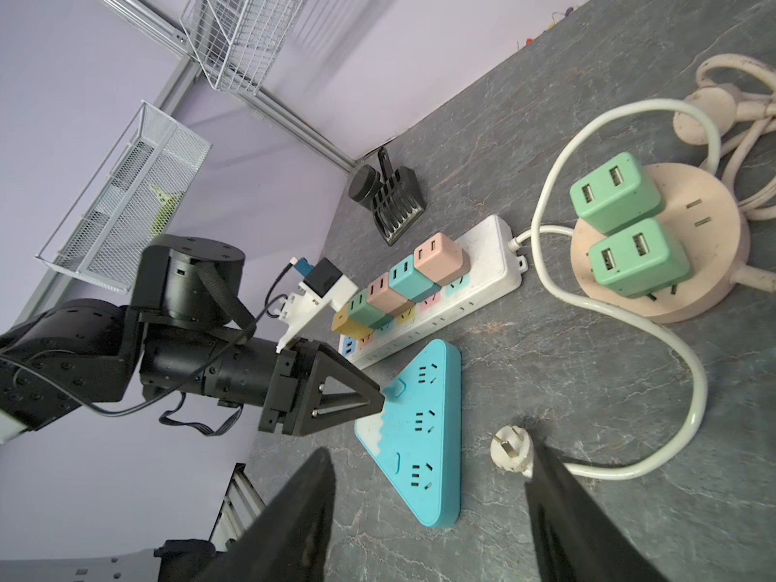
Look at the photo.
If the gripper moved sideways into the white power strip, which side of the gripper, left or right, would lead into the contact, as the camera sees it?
right

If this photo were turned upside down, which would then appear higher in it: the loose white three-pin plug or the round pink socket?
the loose white three-pin plug

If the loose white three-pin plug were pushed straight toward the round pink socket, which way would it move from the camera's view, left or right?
right

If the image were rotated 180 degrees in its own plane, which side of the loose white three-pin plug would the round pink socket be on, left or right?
left

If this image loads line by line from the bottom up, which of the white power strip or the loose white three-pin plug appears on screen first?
the loose white three-pin plug

